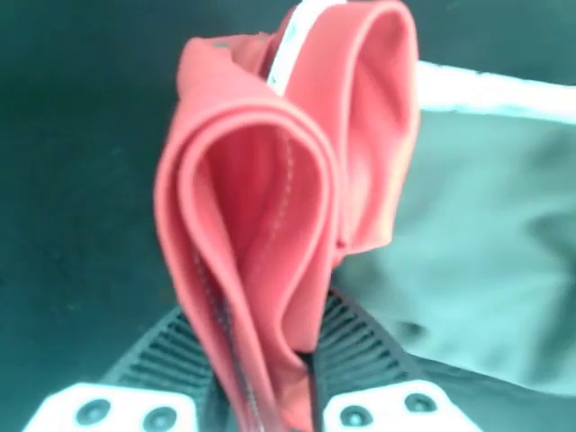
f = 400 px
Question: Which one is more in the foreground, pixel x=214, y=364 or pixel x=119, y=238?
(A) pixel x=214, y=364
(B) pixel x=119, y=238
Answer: (A)

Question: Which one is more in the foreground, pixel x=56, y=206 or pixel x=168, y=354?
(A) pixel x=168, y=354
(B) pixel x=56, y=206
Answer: (A)

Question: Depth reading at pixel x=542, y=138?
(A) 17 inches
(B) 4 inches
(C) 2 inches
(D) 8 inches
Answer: (D)

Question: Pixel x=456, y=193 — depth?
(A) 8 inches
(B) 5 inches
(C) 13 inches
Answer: (A)

